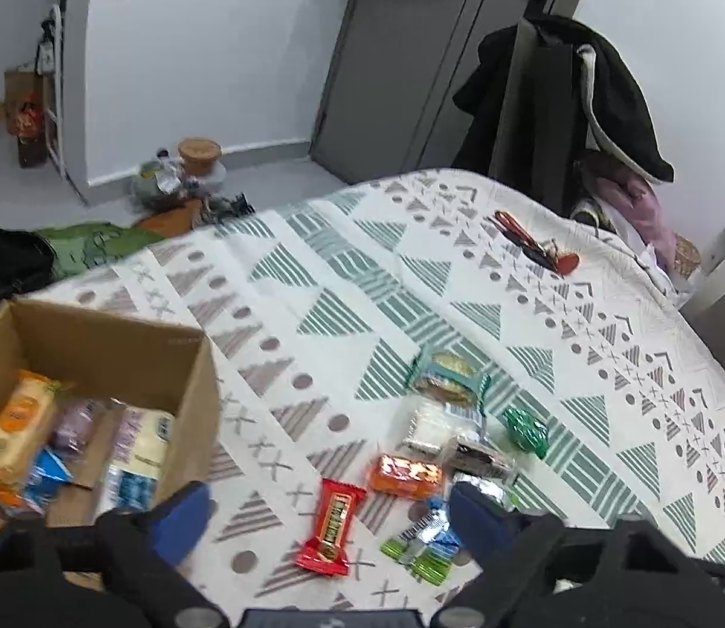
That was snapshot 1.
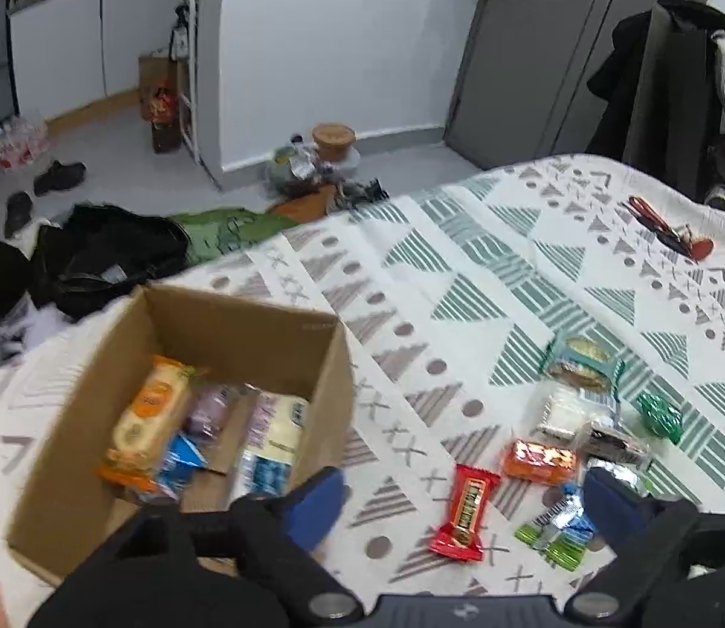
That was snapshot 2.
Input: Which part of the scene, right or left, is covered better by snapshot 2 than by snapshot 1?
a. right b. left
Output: b
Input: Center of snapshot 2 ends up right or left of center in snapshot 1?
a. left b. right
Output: a
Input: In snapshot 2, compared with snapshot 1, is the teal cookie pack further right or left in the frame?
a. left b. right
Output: b
